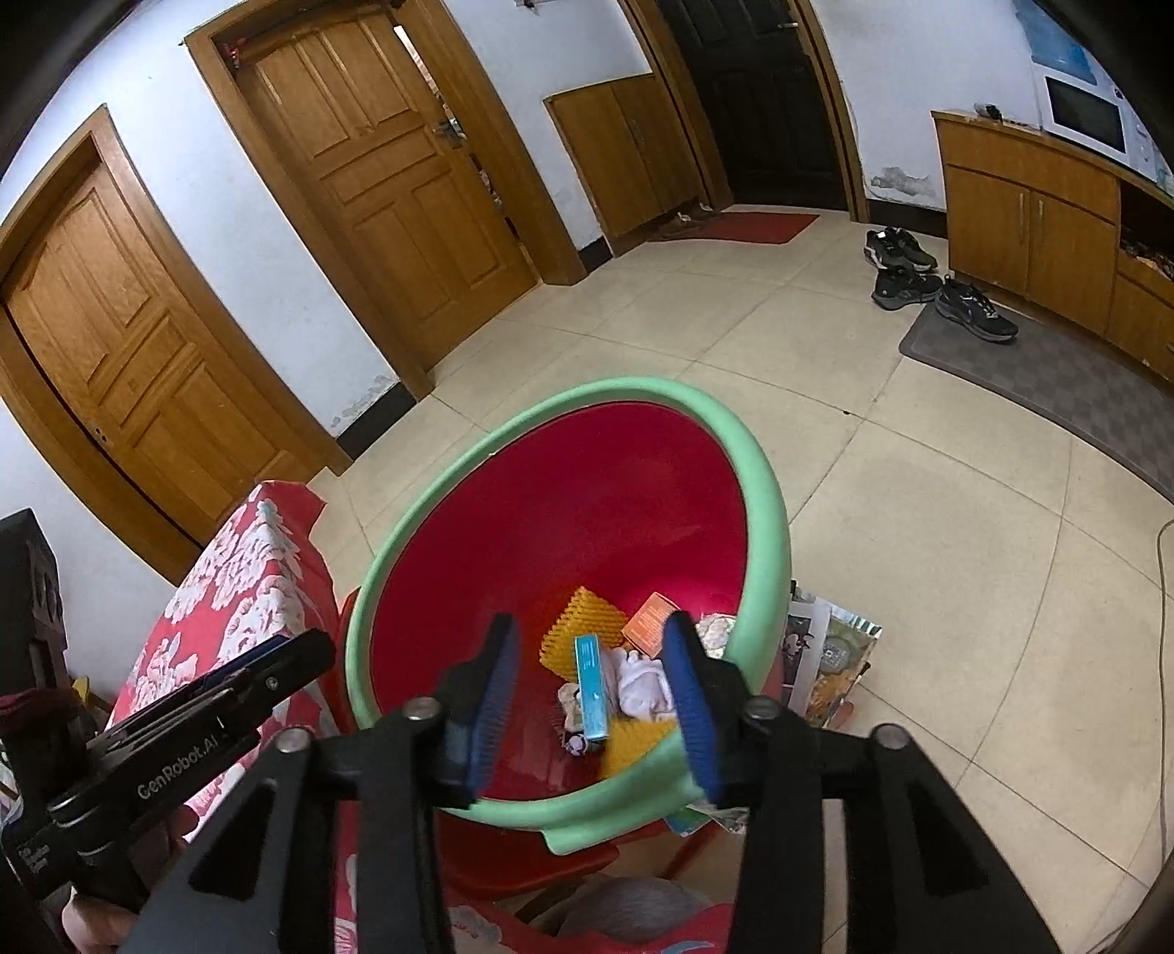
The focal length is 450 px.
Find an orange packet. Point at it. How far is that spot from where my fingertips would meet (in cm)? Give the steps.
Where the fingertips would meet: pixel (592, 634), depth ≈ 12.9 cm
Orange packet: pixel (646, 627), depth ≈ 38.3 cm
Ahead = object depth − fingertip depth = 38.3 − 12.9 = 25.4 cm
Right of the fingertips ≈ 4.9 cm
Down from the fingertips ≈ 6.6 cm
Distance = √(ahead² + right² + down²) = √(25.4² + 4.9² + 6.6²) = 26.7 cm
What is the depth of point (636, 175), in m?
1.74
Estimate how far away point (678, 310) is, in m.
1.38
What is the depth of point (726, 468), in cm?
21.0
